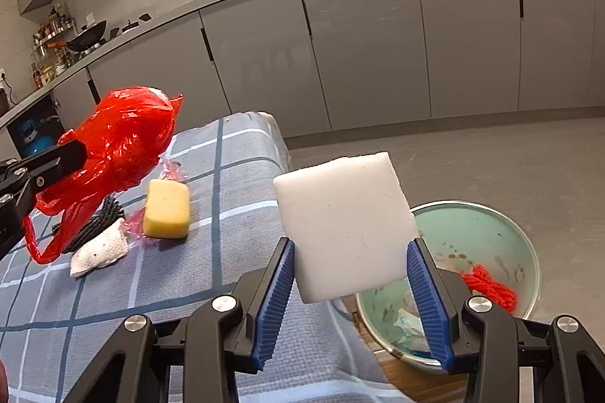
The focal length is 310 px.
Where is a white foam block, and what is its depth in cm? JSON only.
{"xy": [346, 217], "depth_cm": 12.5}
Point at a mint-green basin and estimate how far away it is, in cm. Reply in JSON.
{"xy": [463, 235], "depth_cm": 42.2}
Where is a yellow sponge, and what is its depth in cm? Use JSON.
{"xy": [168, 198], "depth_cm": 29.8}
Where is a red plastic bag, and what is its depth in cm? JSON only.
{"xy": [129, 128], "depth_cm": 13.3}
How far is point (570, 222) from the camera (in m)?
0.78
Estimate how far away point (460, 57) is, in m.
1.09
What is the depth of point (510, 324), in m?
0.06
